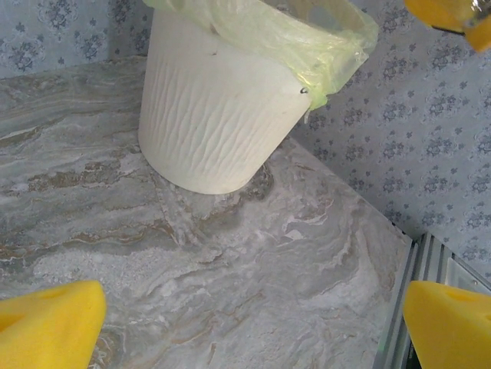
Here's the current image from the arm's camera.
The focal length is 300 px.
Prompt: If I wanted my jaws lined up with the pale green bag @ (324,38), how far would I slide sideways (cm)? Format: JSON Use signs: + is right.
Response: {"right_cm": 6.8}

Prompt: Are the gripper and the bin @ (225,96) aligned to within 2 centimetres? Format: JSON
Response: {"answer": false}

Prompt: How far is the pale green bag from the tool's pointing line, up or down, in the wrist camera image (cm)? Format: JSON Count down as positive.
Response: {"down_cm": -7.4}

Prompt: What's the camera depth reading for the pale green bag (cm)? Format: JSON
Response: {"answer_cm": 28.5}

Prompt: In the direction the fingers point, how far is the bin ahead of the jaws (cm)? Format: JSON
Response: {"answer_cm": 27.7}

